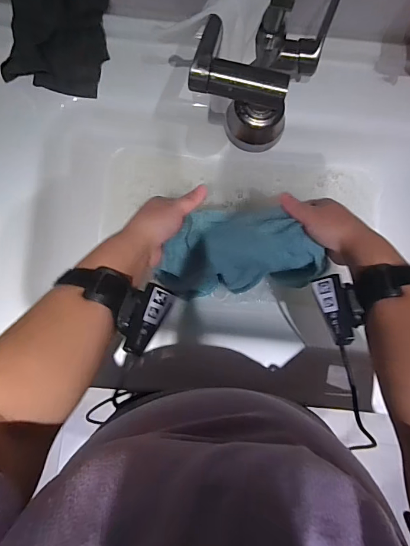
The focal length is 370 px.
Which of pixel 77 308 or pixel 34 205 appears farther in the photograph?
pixel 34 205

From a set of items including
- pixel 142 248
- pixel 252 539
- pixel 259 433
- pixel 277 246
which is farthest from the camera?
pixel 277 246

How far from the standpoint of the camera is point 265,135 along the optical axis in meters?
0.324

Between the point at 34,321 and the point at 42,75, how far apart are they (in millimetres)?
364

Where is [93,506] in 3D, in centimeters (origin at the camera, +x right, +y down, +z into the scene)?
(-6.1, 12.7, 21.1)

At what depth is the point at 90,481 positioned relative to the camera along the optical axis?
0.758ft

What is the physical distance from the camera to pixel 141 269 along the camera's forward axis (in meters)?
0.389

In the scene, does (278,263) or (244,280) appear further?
(244,280)

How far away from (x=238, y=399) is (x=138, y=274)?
158 mm

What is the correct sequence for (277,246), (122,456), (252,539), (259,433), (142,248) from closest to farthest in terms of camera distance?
(252,539), (122,456), (259,433), (142,248), (277,246)

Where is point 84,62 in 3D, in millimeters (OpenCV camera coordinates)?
(-165, -292, 488)

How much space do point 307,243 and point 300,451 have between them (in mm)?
242

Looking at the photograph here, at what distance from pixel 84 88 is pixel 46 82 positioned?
52 millimetres

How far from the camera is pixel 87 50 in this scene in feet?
1.590

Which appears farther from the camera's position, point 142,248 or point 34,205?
point 34,205

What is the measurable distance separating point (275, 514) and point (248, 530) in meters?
0.019

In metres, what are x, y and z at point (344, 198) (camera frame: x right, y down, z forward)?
(0.229, -0.127, 0.598)

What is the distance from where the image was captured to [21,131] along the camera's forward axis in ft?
1.623

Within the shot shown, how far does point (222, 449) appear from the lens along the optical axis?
0.831 feet

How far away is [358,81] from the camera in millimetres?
526

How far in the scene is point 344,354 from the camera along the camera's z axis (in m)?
0.376

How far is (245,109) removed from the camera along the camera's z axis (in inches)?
11.82

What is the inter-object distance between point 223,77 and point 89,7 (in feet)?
1.069
